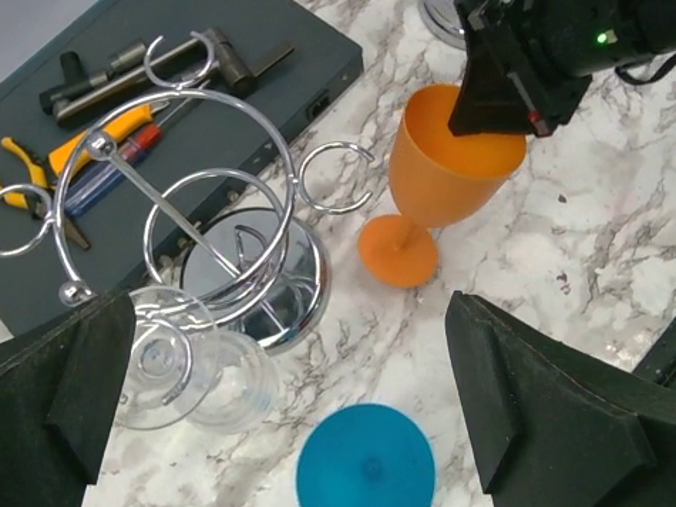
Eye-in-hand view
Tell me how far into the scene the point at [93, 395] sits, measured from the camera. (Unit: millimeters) 123 millimeters
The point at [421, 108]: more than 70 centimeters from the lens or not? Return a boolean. False
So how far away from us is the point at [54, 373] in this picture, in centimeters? 10.5 centimeters
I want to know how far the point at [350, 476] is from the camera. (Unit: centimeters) 39.1 centimeters
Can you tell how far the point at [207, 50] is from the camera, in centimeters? 56.9 centimeters
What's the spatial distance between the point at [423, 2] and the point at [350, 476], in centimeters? 50.2 centimeters
